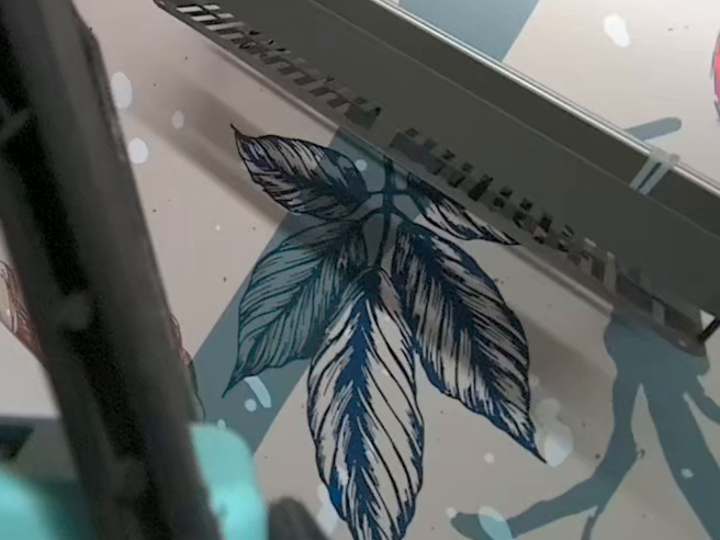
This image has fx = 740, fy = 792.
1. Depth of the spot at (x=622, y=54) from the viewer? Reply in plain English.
Approximately 64.9 cm.
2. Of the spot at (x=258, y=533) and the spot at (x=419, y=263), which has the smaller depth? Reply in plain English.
The spot at (x=258, y=533) is closest.
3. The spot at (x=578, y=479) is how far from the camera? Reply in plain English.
The camera is 67.4 cm from the spot at (x=578, y=479).
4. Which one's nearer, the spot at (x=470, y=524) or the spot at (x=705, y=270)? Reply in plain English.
The spot at (x=705, y=270) is nearer.
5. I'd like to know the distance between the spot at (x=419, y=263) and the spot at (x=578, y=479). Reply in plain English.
Approximately 17.5 cm.
